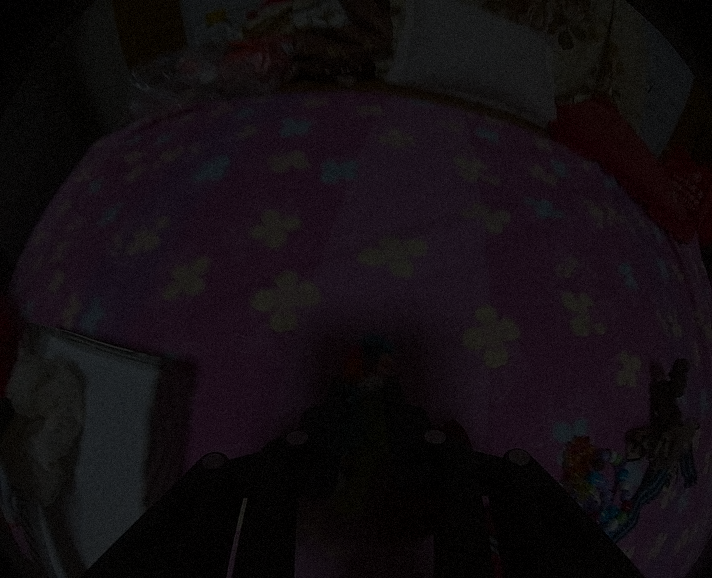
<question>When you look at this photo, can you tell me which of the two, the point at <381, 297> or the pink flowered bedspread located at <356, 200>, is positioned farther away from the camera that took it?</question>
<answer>The pink flowered bedspread located at <356, 200></answer>
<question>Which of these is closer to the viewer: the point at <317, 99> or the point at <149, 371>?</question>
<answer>The point at <149, 371></answer>
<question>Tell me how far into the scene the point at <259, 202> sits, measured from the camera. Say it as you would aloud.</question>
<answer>Two hundred four millimetres</answer>
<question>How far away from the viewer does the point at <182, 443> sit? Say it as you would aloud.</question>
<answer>One hundred twenty-one millimetres</answer>
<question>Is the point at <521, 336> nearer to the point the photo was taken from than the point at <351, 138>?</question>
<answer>Yep</answer>
